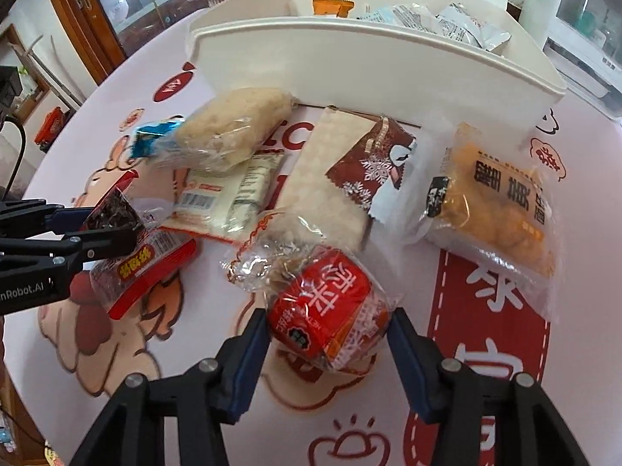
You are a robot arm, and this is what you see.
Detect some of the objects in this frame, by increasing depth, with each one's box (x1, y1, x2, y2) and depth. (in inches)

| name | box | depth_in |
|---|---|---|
| yellow snack package | [378, 119, 562, 321] | 4.7 |
| plastic wrapped bread | [152, 87, 295, 172] | 5.9 |
| cream snack packet | [162, 150, 284, 241] | 6.0 |

